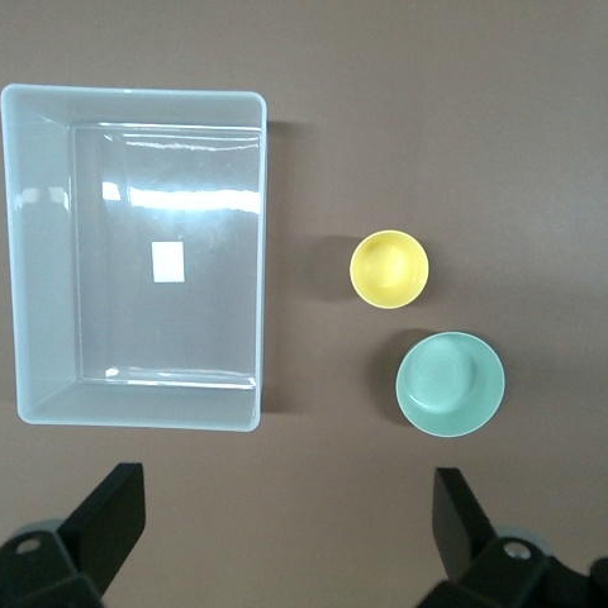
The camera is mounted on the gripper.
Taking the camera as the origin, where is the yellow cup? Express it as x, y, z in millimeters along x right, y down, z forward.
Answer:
(76, -53, 555)
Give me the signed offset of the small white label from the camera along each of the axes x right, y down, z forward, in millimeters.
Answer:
(-173, -63, 559)
